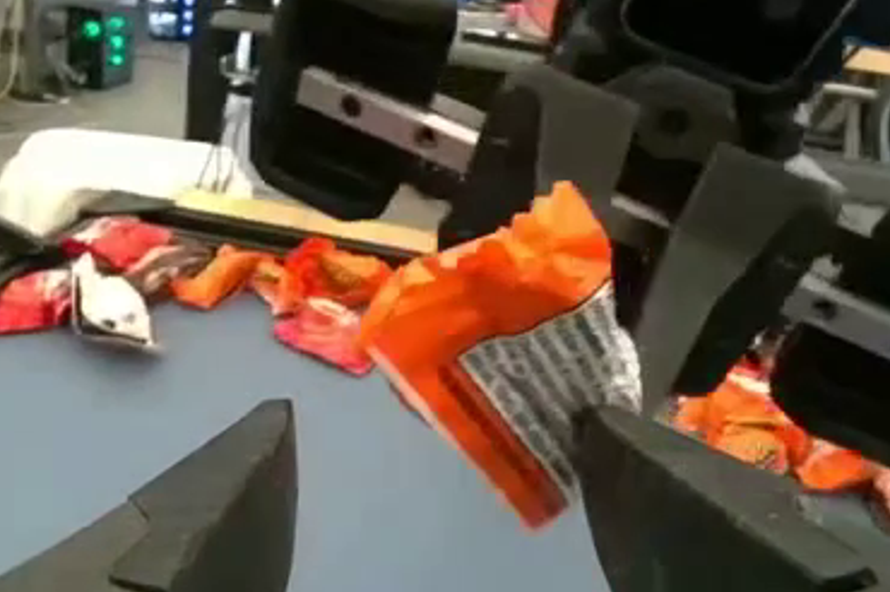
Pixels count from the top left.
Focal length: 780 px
Where should a highlight box go to cover the red candy packet located at 32,304, right or left? Format: JSON -> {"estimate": "left"}
Suppose the red candy packet located at 32,304 and the orange-wrapped candy located at 496,342 swapped spots. In the image, which side of the red candy packet located at 32,304 would the orange-wrapped candy located at 496,342 then be on: right or left? Format: JSON -> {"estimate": "left"}
Is it false that the red candy packet located at 32,304 is closer to the camera than the orange-wrapped candy located at 496,342? Format: JSON -> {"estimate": "yes"}
A rangefinder aimed at the red candy packet located at 32,304 accidentally measured the orange-wrapped candy located at 496,342 instead. Is the resulting reading for the red candy packet located at 32,304 too low or too high? Format: JSON -> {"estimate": "too low"}
